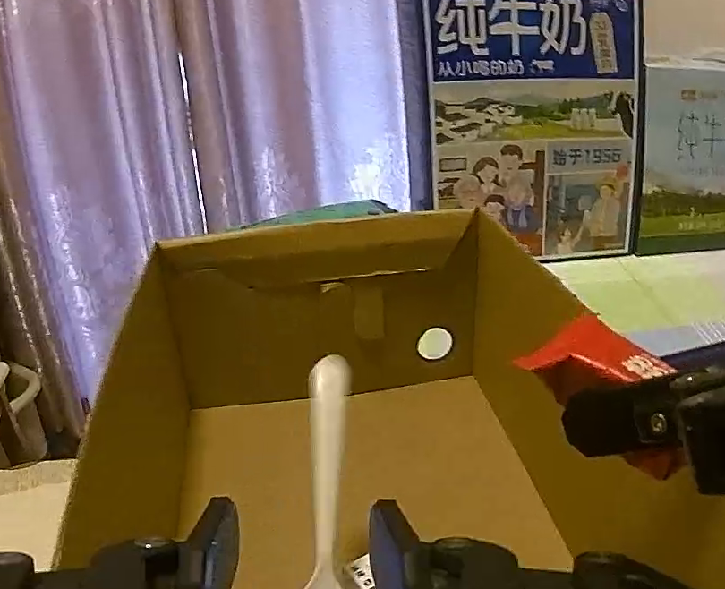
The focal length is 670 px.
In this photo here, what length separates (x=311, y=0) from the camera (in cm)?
141.4

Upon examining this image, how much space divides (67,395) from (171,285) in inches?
53.47

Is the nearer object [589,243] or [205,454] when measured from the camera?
[205,454]

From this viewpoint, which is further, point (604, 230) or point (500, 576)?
point (604, 230)

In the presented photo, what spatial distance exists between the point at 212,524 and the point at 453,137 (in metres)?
0.515

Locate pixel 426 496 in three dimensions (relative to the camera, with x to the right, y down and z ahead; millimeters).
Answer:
(38, 114, 367)

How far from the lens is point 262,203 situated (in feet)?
5.101

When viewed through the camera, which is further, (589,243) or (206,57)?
(206,57)

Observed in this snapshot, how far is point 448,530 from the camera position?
13.44 inches

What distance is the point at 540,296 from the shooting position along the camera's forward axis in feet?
1.113

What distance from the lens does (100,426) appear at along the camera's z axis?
0.770 ft

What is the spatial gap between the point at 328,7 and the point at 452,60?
980 millimetres

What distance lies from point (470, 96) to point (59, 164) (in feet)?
3.903

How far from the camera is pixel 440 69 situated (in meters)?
0.560

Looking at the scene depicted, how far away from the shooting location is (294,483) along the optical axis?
1.251 feet

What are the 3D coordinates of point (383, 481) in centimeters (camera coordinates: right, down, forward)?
(1.3, 10.9, 38.0)

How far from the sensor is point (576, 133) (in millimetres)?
602
